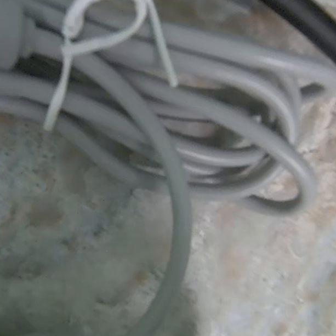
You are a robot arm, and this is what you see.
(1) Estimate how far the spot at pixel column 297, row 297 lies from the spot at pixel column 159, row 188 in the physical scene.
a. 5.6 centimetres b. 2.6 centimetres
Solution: a.
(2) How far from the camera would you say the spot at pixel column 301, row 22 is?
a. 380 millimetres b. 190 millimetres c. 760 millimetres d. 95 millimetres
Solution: d.
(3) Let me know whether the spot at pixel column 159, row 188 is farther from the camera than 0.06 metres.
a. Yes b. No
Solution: a.
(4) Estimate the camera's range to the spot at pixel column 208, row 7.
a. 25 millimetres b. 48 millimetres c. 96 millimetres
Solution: c.
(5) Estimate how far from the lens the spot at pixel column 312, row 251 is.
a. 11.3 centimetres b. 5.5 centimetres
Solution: a.
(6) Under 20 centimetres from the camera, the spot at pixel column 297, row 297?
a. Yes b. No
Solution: a.
